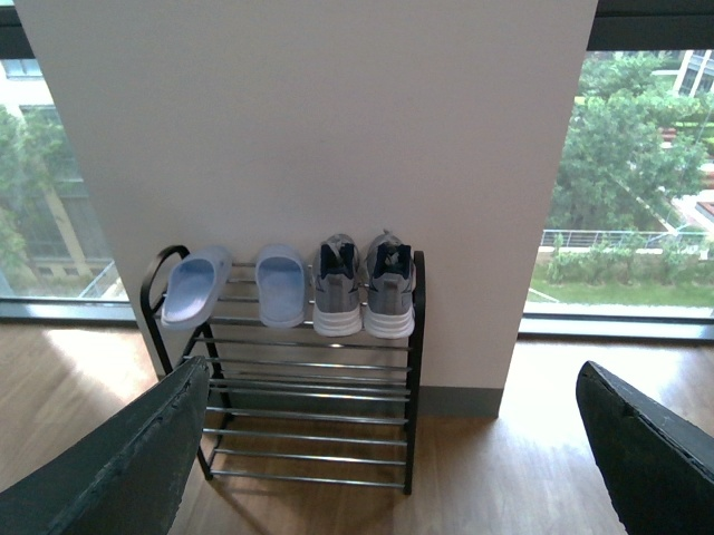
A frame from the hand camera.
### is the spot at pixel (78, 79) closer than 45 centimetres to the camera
Nope

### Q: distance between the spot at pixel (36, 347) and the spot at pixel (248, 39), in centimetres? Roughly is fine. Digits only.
111

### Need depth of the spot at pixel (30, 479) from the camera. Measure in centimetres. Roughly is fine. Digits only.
6

